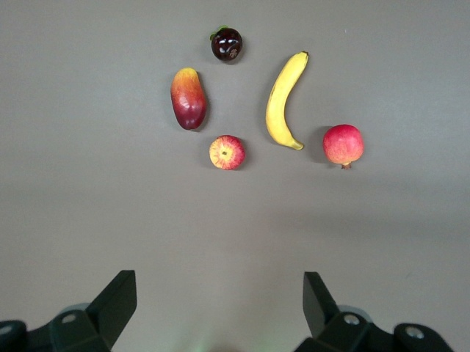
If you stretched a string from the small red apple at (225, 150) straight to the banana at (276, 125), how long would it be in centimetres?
11.2cm
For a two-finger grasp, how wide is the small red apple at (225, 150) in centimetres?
6.9cm
